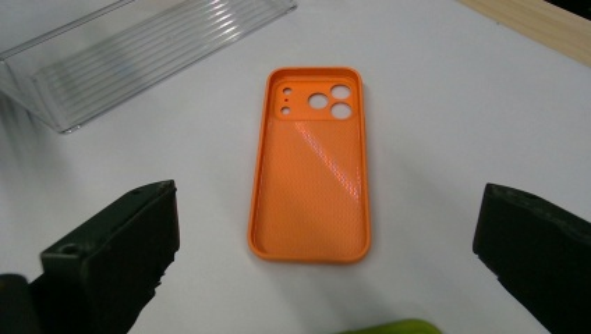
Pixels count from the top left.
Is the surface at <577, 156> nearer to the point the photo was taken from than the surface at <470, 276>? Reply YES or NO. NO
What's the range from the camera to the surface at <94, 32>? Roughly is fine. 32 cm
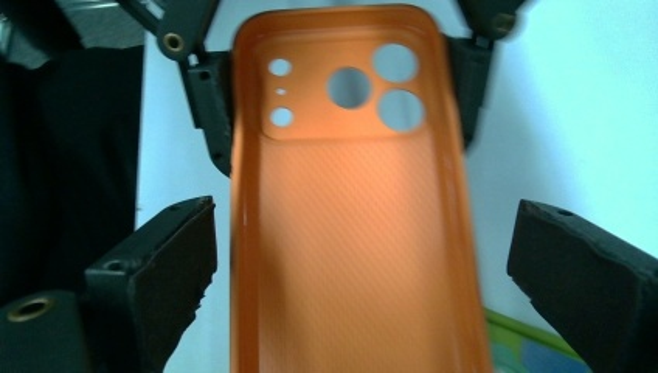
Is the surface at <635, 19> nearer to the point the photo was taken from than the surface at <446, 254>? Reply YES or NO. NO
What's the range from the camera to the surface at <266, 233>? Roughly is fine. 12 cm
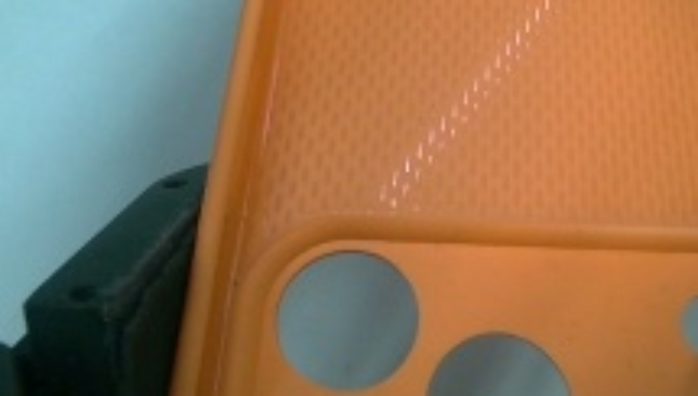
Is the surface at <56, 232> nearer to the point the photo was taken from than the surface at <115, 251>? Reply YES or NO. NO
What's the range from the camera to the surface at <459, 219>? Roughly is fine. 8 cm
